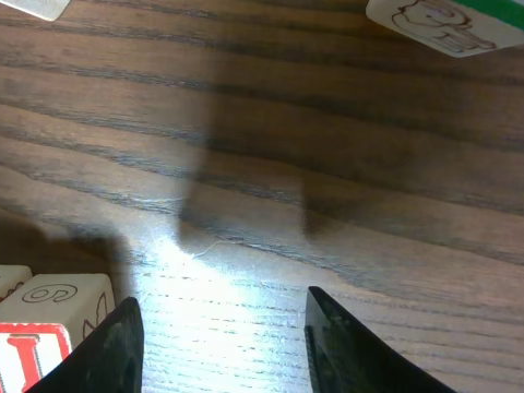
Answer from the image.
In the end effector's frame, what displacement reaches the cube at (x=32, y=331)? No need to be exact. Answer in a sentence. I can touch the cube at (x=32, y=331) with my fingertips by moving 5 cm to the left, 0 cm down and 0 cm forward.
